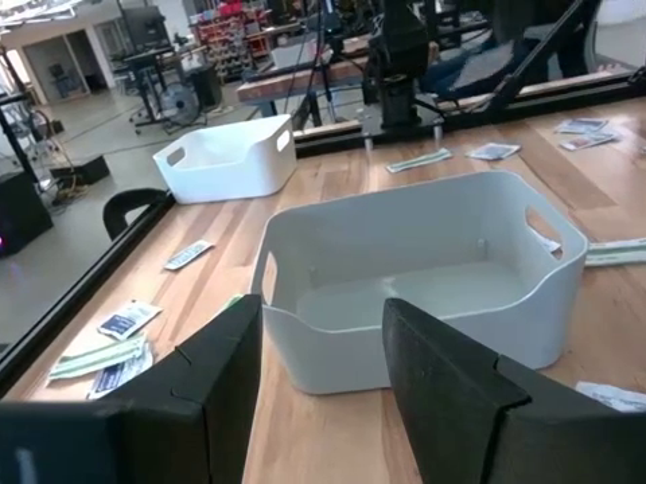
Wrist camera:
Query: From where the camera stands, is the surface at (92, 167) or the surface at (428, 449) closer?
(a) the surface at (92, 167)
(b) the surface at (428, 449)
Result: b
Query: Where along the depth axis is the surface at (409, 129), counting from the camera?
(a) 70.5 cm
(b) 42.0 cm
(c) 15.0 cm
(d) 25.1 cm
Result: a
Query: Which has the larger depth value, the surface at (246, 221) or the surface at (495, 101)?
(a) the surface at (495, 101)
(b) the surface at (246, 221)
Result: a
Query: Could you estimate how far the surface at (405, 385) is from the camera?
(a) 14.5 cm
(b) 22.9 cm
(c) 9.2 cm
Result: c
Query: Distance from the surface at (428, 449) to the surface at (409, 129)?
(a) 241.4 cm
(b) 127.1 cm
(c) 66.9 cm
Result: c
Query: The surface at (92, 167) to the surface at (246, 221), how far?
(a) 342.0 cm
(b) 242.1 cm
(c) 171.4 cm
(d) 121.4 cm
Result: a
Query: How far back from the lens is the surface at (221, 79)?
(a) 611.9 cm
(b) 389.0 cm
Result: b
